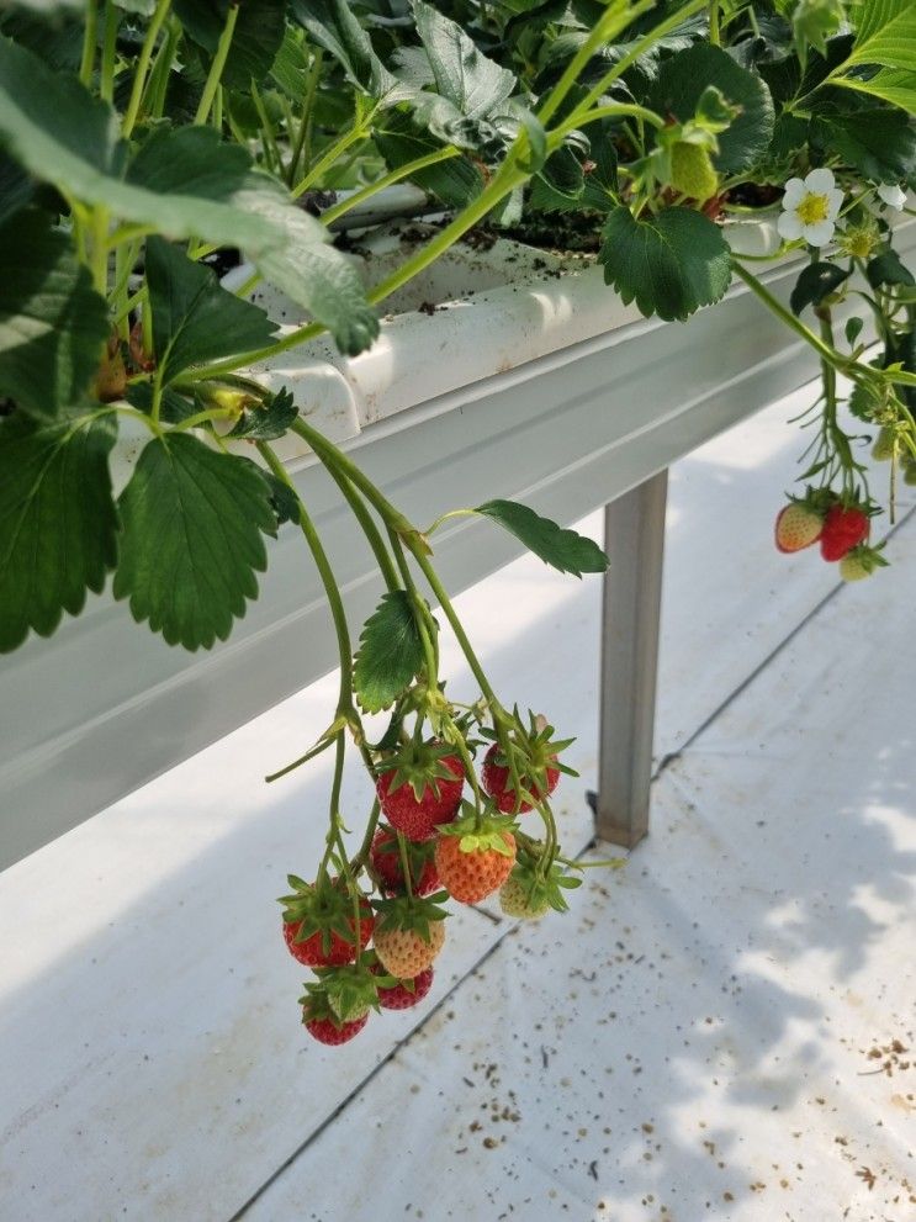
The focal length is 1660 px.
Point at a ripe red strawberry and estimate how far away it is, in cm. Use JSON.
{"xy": [421, 788], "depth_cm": 62.9}
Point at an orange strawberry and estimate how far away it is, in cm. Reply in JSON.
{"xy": [475, 856], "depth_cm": 63.8}
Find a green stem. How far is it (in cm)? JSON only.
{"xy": [396, 278], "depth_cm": 60.8}
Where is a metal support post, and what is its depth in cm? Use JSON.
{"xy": [631, 659], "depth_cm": 159.4}
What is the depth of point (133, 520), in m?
0.547
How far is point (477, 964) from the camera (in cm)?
153.6
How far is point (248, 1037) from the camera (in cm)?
143.3
